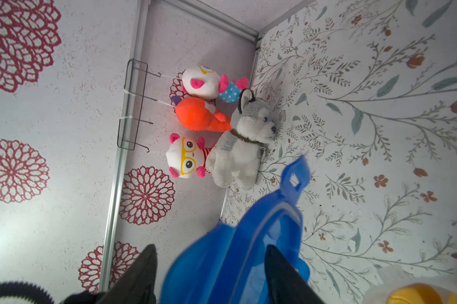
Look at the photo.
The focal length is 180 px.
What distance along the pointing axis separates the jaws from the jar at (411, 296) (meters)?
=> 0.010 m.
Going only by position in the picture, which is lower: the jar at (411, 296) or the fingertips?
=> The jar at (411, 296).
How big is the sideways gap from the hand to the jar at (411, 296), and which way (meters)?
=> 0.143 m to the right.
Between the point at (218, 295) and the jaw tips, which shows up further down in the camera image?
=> The point at (218, 295).
